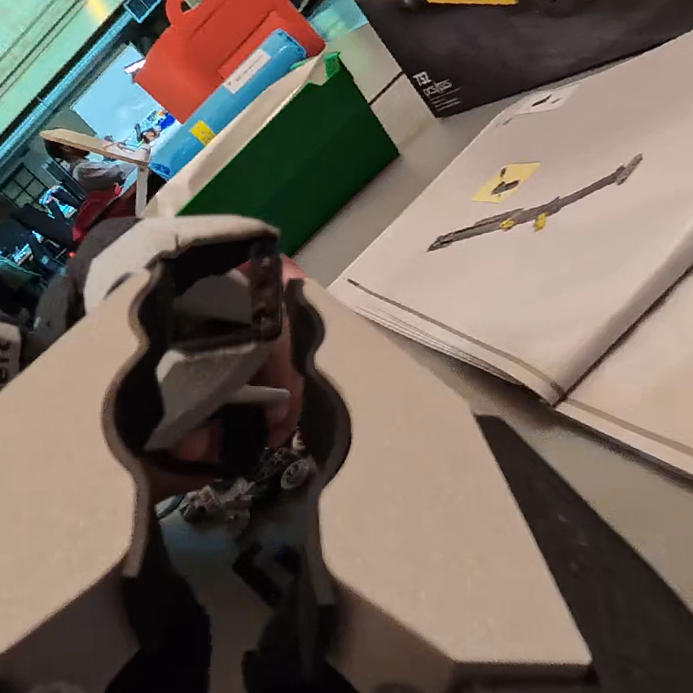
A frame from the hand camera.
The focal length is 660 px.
camera to the surface at [296, 214] distance pls
Answer: 591 millimeters
What's the as-the-crow-flies distance from the green bin @ [294, 154] to the open instruction booklet @ [641, 247]?
Answer: 362 millimeters
Find the depth of the open instruction booklet @ [641, 247].
Answer: 267 millimeters
Say how far the surface at [606, 317] is from the surface at [24, 478].
Answer: 219 millimeters
What's the depth to the surface at [606, 317]?
Answer: 253 millimeters
Estimate how far from the lens the surface at [24, 478] is.
Answer: 77 millimeters
What depth would a depth sensor at the camera report for the green bin @ [294, 154]?
Answer: 567 millimeters
At what distance from the camera does the surface at [371, 342] appear?
Answer: 113 millimeters
